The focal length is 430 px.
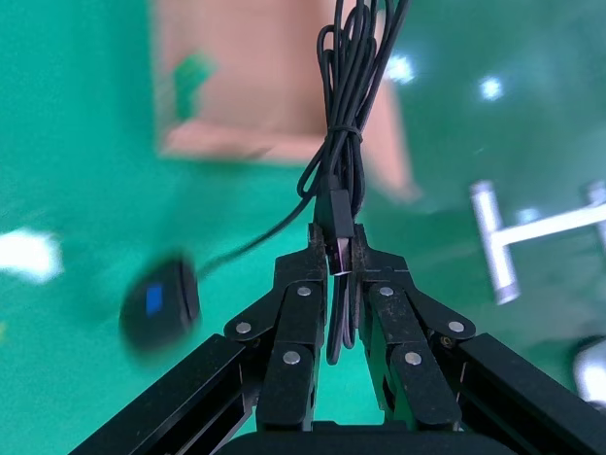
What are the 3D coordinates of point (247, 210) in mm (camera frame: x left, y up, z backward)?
(53, 16, -406)

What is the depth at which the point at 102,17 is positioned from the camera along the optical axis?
386 mm

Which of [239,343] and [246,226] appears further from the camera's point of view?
[246,226]

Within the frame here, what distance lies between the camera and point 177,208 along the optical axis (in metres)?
0.376

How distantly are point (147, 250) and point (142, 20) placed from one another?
0.223 meters

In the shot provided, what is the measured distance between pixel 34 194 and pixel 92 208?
4.2 cm

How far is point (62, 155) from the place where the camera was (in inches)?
13.48

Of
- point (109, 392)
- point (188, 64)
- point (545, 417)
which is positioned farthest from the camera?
point (188, 64)

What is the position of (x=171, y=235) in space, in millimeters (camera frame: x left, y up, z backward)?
(114, -7, -367)

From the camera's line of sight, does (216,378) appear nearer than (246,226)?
Yes

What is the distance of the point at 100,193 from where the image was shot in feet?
1.145

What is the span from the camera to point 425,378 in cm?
8.2

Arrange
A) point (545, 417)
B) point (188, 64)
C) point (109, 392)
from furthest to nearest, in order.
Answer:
point (188, 64) → point (109, 392) → point (545, 417)

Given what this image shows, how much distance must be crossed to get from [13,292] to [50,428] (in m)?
0.099

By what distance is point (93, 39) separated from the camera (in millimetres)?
378

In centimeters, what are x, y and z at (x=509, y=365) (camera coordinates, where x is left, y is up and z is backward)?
(-4.3, -2.9, -8.7)

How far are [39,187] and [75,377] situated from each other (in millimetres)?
148

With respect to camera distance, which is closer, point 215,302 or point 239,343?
point 239,343

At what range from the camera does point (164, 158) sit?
38.1 centimetres

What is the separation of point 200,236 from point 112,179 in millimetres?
87

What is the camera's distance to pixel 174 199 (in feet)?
1.236

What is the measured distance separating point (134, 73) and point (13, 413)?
289 millimetres

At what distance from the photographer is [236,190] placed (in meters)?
0.406
